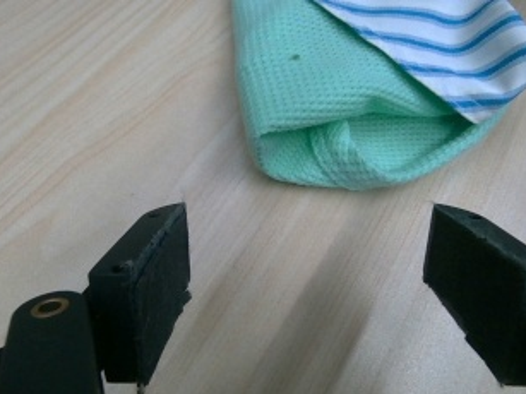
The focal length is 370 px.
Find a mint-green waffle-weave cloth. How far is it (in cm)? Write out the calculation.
Position in the image: (352, 129)
Opposite edges: (294, 182), (374, 46)
Size in pixels = √((374 − 294)² + (182 − 46)²) = 158 px
Physical size ≈ 5.8 cm
Distance from the camera = focal length × physical size ÷ size in pixels = 370 × 5.8 ÷ 158 = 13.6 cm
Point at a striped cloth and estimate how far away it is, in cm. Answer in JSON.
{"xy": [466, 47], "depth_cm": 14.8}
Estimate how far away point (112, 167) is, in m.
0.140
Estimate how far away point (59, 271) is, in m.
0.124
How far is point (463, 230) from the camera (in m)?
0.084
